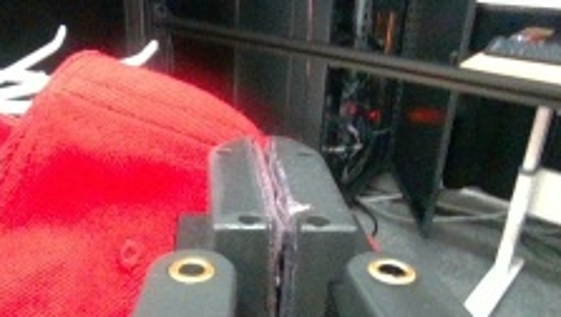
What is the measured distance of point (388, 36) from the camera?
206.7cm

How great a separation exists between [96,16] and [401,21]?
3.567 feet

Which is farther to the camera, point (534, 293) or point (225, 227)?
point (534, 293)

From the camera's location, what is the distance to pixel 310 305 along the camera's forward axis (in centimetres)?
8.6

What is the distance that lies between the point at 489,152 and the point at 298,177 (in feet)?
7.272

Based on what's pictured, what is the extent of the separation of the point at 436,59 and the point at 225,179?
1.727 meters

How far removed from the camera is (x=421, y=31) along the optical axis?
190.4cm

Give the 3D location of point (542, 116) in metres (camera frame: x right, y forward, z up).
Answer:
(0.680, 1.543, 0.109)

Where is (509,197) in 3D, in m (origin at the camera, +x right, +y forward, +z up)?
(0.857, 2.211, -0.149)

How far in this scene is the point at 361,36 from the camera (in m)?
1.996

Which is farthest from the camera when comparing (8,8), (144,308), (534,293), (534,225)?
(534,225)

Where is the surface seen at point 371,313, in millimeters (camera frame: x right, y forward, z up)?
(11, 70, -19)

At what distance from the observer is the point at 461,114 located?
217.2 centimetres

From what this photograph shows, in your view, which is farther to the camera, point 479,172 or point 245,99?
point 479,172

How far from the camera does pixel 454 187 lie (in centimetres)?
229.8

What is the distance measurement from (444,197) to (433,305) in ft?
7.404

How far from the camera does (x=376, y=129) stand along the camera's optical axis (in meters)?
2.131

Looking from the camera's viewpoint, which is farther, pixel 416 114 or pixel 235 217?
pixel 416 114

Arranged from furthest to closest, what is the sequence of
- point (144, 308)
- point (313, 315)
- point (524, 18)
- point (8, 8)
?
point (524, 18) > point (8, 8) > point (313, 315) > point (144, 308)

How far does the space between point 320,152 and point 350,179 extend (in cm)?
34.1

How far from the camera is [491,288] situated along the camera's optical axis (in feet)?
5.638

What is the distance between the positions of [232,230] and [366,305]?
0.072ft

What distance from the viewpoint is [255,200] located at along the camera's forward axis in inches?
3.55
